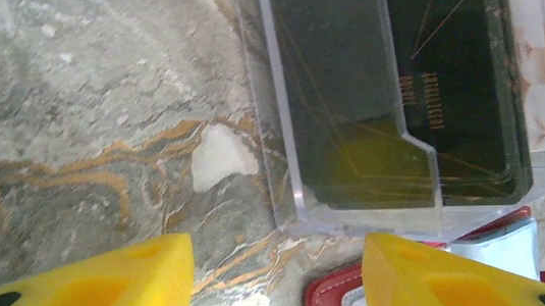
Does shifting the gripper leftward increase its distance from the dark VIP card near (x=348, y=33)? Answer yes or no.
yes
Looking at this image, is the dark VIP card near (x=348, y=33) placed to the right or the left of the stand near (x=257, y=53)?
right
